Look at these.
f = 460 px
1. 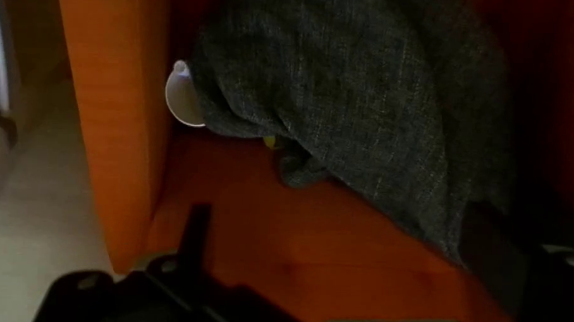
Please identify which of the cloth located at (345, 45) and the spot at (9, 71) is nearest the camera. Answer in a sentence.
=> Depth-wise, of the cloth located at (345, 45) and the spot at (9, 71), the nearer is the cloth located at (345, 45).
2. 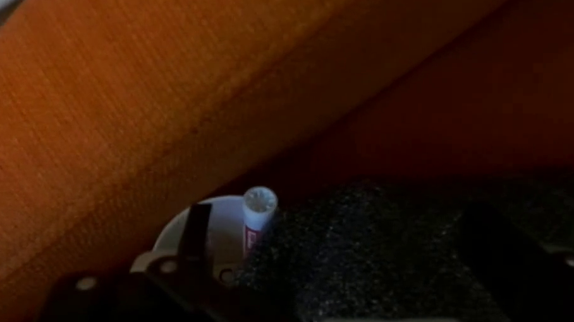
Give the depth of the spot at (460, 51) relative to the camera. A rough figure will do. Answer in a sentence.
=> Relative to the camera, the spot at (460, 51) sits at a depth of 31 cm.
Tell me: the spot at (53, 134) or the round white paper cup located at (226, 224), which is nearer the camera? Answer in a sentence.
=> Looking at the spot at (53, 134) and the round white paper cup located at (226, 224), what sits nearer the lens is the spot at (53, 134).
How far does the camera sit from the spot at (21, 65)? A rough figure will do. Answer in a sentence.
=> From where the picture was taken, the spot at (21, 65) is about 16 cm away.
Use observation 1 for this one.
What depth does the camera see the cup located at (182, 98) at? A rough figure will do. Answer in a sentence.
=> The estimated depth of the cup located at (182, 98) from the camera is 62 cm.
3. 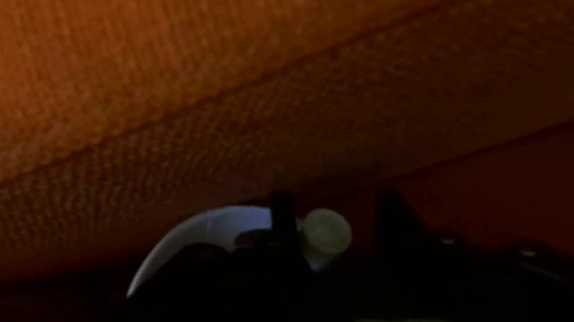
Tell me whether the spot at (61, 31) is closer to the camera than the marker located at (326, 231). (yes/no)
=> Yes
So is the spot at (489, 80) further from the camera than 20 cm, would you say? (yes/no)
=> No
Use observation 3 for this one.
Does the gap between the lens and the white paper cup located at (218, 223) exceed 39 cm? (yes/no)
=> No
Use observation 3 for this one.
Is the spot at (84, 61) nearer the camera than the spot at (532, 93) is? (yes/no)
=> Yes
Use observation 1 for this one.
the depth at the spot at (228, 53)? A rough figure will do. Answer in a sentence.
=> From the lens, the spot at (228, 53) is about 55 cm away.
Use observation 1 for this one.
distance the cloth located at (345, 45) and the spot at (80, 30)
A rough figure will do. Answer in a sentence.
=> The estimated distance from the spot at (80, 30) to the cloth located at (345, 45) is 29 cm.
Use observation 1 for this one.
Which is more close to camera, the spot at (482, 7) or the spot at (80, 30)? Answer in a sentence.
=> Of the two, the spot at (482, 7) and the spot at (80, 30), the one nearest the camera is the spot at (80, 30).
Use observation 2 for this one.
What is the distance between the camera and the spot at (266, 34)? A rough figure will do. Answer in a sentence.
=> The spot at (266, 34) appears at a camera distance of 14 cm.
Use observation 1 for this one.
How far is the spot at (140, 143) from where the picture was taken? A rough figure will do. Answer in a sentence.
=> The picture puts the spot at (140, 143) at a depth of 55 cm.
